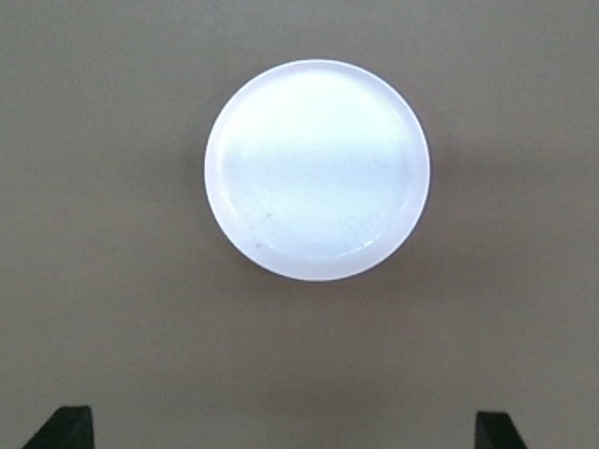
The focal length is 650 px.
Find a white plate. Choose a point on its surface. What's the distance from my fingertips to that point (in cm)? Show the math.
Where the fingertips would meet: at (290, 426), depth ≈ 16.4 cm
White plate: at (316, 153), depth ≈ 53.6 cm
Ahead = object depth − fingertip depth = 53.6 − 16.4 = 37.2 cm
Right of the fingertips ≈ -0.3 cm
Down from the fingertips ≈ -9.0 cm
Distance = √(ahead² + right² + down²) = √(37.2² + (-0.3)² + (-9.0)²) = 38.3 cm
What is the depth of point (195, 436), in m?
0.596
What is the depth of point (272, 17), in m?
0.521
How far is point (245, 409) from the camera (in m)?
0.591
